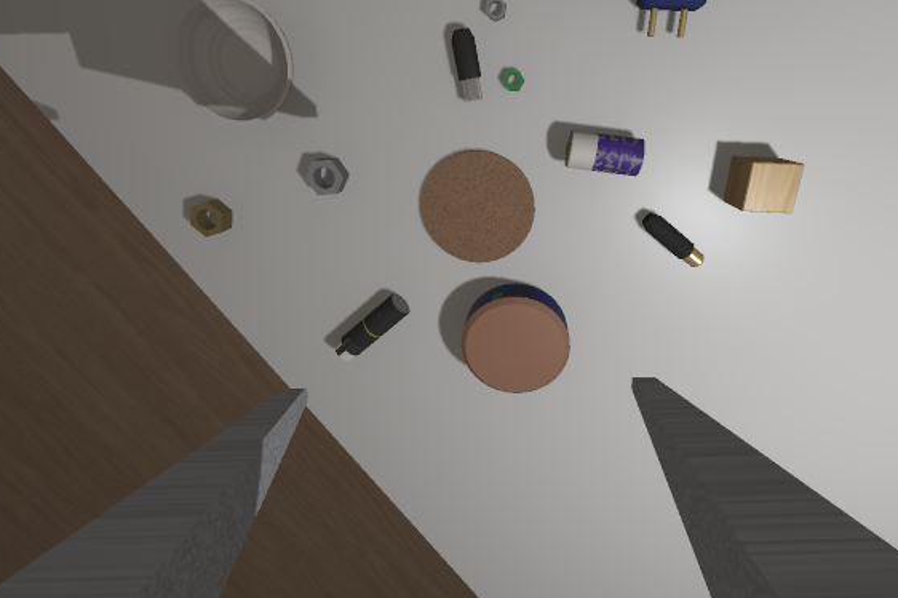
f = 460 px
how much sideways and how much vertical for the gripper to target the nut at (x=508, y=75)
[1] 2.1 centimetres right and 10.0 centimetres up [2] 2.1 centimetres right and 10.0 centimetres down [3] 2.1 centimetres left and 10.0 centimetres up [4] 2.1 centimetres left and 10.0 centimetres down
[1]
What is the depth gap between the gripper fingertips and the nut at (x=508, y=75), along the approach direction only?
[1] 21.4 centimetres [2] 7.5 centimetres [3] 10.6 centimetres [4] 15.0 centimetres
[1]
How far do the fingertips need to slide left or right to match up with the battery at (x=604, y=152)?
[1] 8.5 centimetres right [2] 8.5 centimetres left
[1]
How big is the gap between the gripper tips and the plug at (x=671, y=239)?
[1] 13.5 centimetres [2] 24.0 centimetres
[2]
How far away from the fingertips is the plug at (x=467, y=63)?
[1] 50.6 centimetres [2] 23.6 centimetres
[2]
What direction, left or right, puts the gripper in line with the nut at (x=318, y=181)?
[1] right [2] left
[2]
